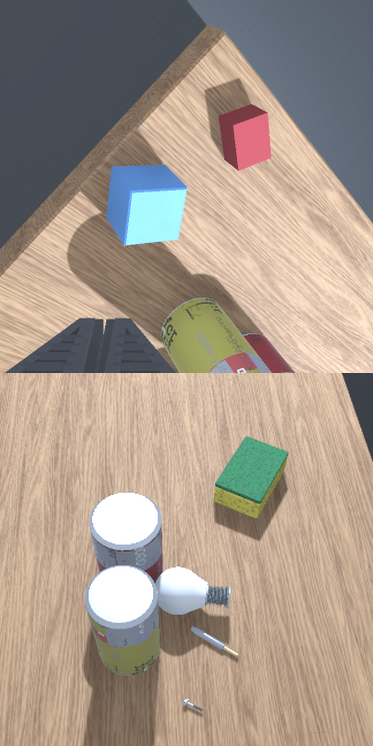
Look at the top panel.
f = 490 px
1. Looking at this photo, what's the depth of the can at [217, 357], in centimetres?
41.2 centimetres
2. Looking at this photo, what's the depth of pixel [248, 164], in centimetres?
40.3 centimetres
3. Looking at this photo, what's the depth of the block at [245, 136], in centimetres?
38.9 centimetres
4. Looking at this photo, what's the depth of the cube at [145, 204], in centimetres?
34.9 centimetres
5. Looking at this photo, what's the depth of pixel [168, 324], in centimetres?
46.2 centimetres
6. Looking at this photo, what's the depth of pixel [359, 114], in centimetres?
164.2 centimetres
